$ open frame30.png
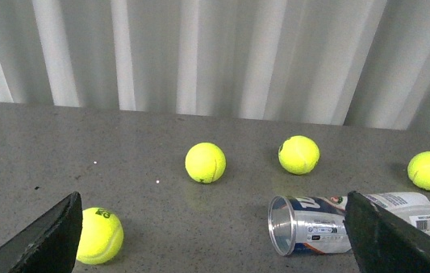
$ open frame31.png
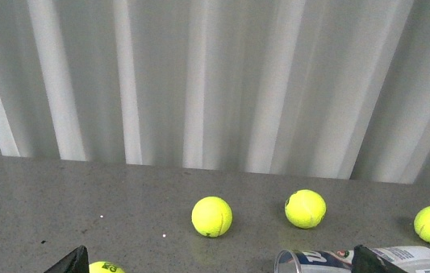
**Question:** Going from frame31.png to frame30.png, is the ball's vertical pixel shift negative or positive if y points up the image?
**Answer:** Positive

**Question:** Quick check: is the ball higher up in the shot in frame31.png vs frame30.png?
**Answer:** No

